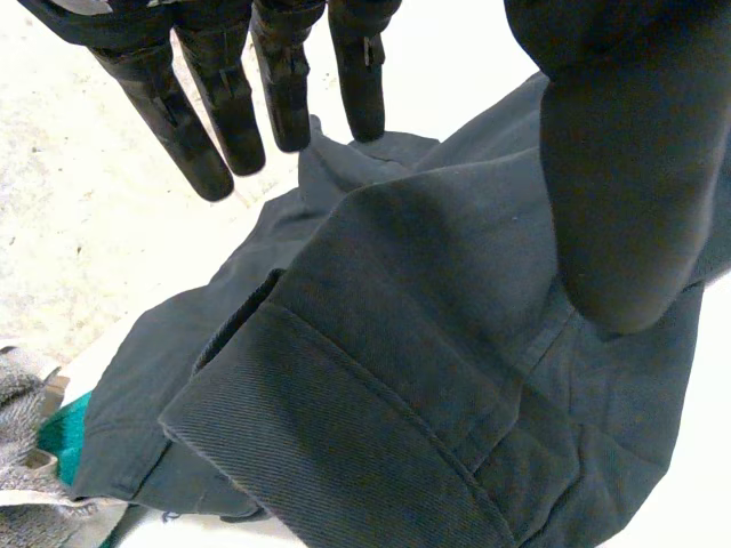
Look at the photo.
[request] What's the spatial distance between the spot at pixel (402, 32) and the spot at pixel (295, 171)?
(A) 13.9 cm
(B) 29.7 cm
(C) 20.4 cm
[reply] B
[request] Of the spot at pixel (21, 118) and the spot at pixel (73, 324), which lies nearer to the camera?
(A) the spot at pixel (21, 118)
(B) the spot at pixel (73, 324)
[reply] A
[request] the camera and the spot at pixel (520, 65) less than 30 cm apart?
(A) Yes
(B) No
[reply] B
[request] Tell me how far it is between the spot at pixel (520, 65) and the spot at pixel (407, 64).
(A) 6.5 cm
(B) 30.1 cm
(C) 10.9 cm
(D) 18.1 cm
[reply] B
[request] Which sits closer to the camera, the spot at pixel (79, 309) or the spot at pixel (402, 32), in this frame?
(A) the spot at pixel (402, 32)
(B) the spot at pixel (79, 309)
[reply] B
